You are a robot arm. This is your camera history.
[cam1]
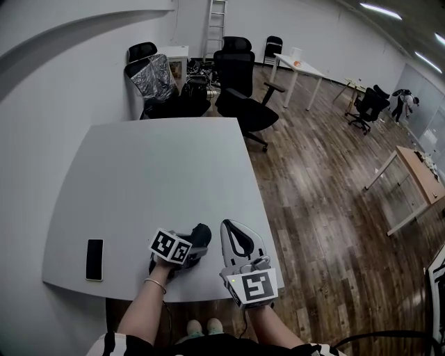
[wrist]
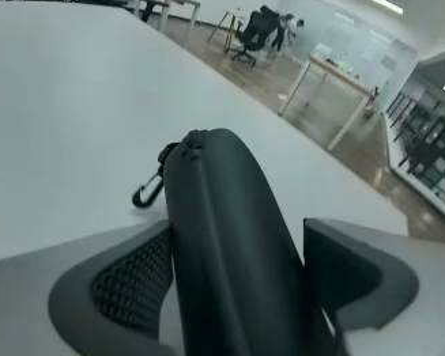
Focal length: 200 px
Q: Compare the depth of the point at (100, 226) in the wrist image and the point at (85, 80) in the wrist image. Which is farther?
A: the point at (85, 80) in the wrist image
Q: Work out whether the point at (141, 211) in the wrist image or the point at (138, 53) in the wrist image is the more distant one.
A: the point at (138, 53) in the wrist image
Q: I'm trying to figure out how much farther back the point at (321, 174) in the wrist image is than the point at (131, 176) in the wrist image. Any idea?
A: 0.091 meters
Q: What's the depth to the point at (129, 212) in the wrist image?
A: 0.169 meters
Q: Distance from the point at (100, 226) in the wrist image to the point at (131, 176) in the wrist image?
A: 0.055 meters
